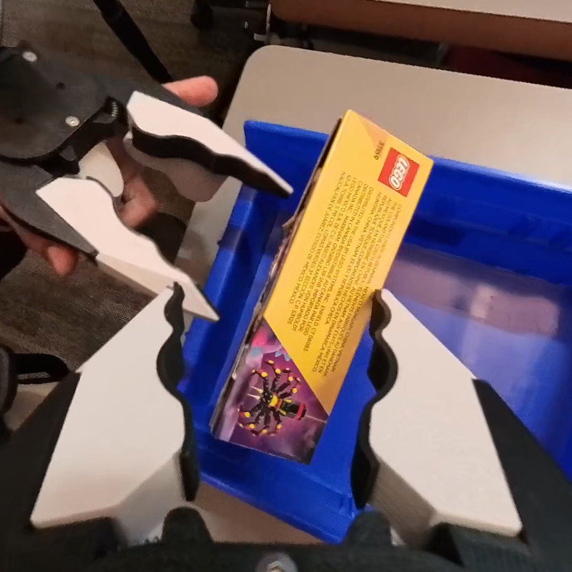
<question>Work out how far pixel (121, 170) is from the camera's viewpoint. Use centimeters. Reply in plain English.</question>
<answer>I'd say 23.7 cm.</answer>
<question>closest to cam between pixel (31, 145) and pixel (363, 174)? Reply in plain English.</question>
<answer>Closer: pixel (363, 174)</answer>
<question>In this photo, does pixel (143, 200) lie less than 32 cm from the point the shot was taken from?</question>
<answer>Yes</answer>
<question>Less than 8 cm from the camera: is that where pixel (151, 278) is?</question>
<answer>No</answer>
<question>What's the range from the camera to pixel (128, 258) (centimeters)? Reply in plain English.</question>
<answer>Its depth is about 17.5 cm.</answer>
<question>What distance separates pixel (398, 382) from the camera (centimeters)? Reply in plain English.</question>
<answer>It's 8.7 cm away.</answer>
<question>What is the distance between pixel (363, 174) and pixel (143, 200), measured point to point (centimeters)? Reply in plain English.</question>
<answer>It comes to 15.7 cm.</answer>
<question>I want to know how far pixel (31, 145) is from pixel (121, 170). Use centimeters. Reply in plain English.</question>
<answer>approx 6.2 cm</answer>
